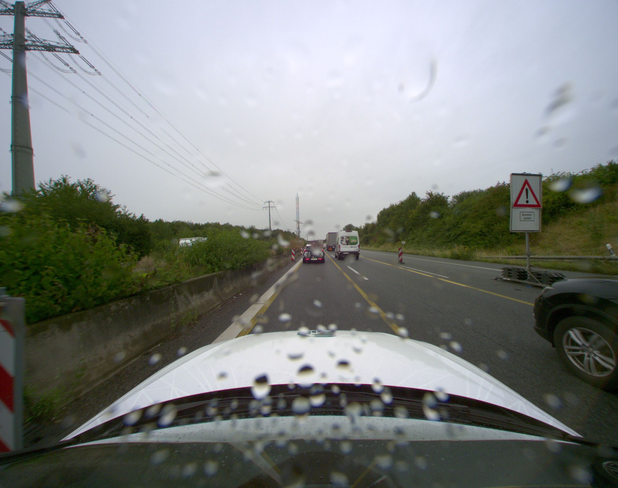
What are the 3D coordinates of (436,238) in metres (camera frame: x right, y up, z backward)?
(17.29, 0.59, -32.48)

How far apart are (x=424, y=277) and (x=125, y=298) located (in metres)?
10.1

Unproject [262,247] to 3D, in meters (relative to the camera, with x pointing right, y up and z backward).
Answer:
(-2.28, -0.20, -10.35)

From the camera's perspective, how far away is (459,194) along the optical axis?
1405 inches

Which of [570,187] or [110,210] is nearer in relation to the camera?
[570,187]

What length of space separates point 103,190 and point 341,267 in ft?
92.2

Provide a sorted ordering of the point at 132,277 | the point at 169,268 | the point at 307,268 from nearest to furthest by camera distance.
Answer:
1. the point at 132,277
2. the point at 169,268
3. the point at 307,268

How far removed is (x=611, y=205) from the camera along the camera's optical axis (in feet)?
53.5

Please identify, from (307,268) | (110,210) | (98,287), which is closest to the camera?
(98,287)

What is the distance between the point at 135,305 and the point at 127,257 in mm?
731

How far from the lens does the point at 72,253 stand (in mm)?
2616

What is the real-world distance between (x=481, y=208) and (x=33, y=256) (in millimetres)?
31685

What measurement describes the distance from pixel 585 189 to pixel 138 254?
31.0 metres

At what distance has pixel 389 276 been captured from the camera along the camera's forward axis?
34.5 feet

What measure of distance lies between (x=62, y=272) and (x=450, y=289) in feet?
28.3

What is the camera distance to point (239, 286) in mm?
7577

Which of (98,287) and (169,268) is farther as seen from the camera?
(169,268)

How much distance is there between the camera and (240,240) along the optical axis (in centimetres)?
832

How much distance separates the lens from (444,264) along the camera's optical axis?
1535 centimetres

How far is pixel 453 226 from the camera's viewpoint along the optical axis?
95.5 ft

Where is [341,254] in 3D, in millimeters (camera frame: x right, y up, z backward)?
(2627, -1117, -21398)

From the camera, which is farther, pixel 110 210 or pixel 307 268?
pixel 110 210

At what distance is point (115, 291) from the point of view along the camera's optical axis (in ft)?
9.97
